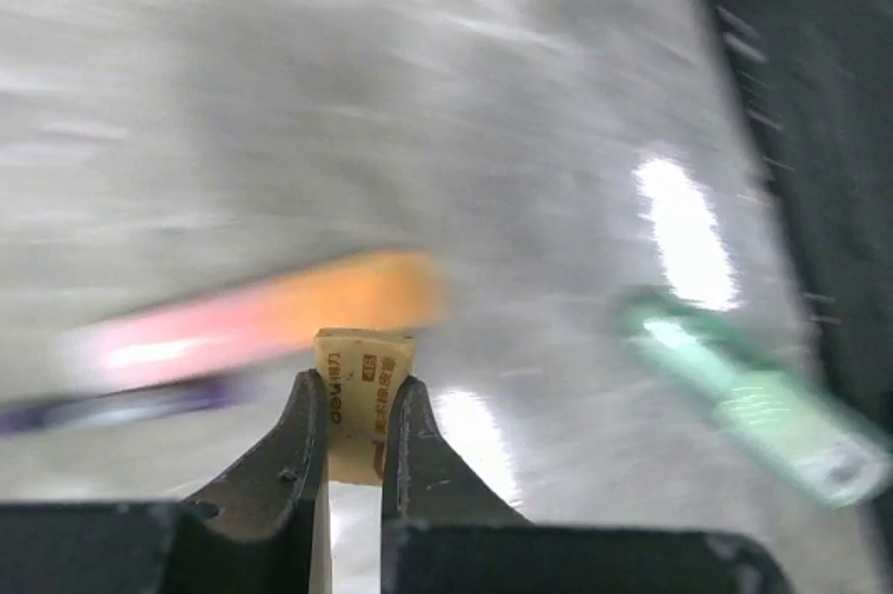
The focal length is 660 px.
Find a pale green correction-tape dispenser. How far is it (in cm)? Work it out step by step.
Position in the image: (790, 424)
Opposite edges: (729, 434), (779, 363)
Size in the image = √((779 - 729)² + (434 - 363)²) = 87 px
Actual size ≈ 2.5 cm
Distance from the camera = focal length × actual size / size in the image = 660 × 2.5 / 87 = 19.0 cm
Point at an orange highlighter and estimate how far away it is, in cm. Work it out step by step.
Position in the image: (386, 291)
Opposite edges: (245, 287), (261, 359)
Size in the image = √((261 - 245)² + (359 - 287)²) = 74 px
Actual size ≈ 2.3 cm
Distance from the camera = focal length × actual size / size in the image = 660 × 2.3 / 74 = 20.5 cm
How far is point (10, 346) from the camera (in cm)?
23.2
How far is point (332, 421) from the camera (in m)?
0.113
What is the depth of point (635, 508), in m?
0.209
